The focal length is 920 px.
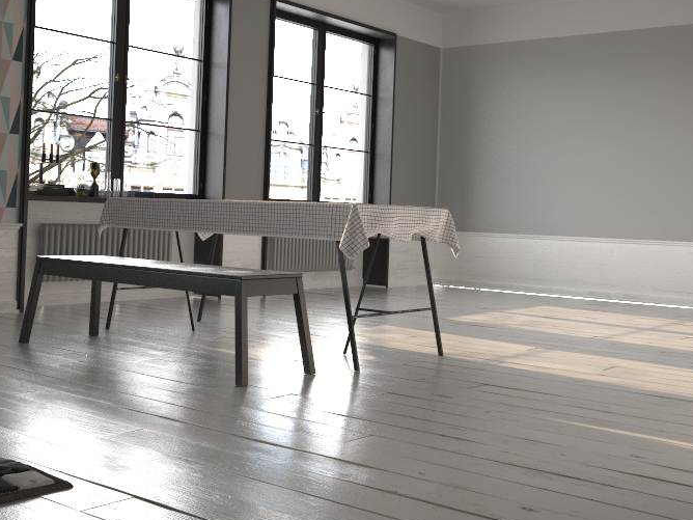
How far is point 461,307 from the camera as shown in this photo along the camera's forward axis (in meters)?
7.61

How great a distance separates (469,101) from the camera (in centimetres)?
983

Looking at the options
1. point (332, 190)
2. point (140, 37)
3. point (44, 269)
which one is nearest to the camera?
point (44, 269)

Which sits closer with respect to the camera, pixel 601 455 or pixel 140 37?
pixel 601 455

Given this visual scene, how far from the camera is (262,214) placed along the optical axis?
15.2 feet

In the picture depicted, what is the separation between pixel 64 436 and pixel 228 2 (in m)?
5.31

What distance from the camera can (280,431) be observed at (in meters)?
3.12

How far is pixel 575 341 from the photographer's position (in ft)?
18.5

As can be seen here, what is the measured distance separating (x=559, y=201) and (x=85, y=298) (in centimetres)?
471

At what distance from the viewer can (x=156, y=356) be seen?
182 inches

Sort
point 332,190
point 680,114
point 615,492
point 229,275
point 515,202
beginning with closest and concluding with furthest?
point 615,492
point 229,275
point 680,114
point 515,202
point 332,190

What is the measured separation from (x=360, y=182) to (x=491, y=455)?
6.96 meters

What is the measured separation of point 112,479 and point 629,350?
142 inches

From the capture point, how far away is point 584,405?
3683 mm

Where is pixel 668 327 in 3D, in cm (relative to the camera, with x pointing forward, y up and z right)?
(658, -49, 233)

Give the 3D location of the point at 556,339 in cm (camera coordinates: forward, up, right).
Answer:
(569, -50, 131)

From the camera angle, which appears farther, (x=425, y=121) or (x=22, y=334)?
(x=425, y=121)

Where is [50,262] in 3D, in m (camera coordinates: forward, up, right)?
(4.83, -0.01, -1.53)

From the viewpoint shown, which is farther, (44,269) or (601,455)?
(44,269)

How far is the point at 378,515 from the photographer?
2284mm

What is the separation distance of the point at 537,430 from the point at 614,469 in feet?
1.67

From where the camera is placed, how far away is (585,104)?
897 cm

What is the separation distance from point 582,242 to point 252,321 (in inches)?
163
